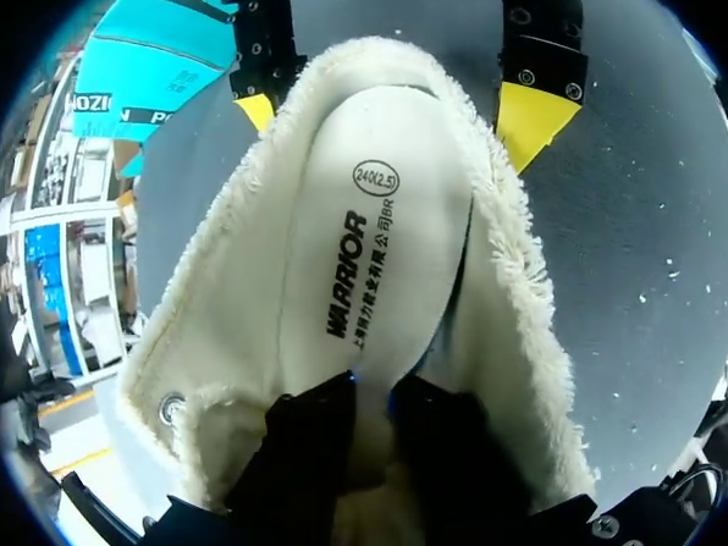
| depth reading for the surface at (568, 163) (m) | 0.07 |
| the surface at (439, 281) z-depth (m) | 0.08 |
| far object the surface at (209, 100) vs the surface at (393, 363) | surface at (209, 100) |
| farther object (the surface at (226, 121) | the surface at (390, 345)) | surface at (226, 121) |
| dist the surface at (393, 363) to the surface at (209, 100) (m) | 0.26 |
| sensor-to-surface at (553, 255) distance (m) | 0.08 |
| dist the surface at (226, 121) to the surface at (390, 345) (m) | 0.20 |
